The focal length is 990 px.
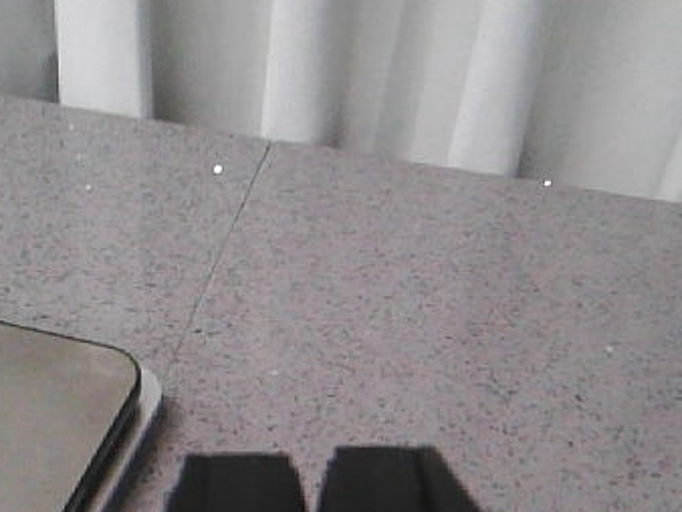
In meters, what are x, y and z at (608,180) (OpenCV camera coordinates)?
(0.184, -0.052, 0.697)

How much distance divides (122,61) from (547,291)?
0.321 metres

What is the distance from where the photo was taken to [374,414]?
47.6cm

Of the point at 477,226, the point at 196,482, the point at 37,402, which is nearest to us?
the point at 196,482

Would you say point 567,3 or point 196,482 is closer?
point 196,482

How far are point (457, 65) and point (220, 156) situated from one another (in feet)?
0.553

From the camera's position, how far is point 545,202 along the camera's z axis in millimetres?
654

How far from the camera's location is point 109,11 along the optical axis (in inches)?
25.63

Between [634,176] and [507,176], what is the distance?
9.0 centimetres

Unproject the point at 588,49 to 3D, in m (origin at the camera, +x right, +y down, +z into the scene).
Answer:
(0.160, -0.134, 0.658)

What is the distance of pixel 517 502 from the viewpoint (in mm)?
441

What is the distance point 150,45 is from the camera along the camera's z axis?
2.191 feet

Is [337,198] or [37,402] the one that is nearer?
[37,402]

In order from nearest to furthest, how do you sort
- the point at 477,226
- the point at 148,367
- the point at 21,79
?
1. the point at 148,367
2. the point at 477,226
3. the point at 21,79

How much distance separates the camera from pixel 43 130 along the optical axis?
662mm

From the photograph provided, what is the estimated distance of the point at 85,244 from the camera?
561 mm

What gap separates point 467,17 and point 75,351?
0.355 meters

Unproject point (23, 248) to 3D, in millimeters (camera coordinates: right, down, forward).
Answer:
(-179, -4, 551)

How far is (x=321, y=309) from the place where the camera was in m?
0.538

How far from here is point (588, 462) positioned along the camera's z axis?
0.467 meters

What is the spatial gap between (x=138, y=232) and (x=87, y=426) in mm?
198

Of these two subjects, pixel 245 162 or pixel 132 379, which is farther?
pixel 245 162

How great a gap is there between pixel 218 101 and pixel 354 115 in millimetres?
98
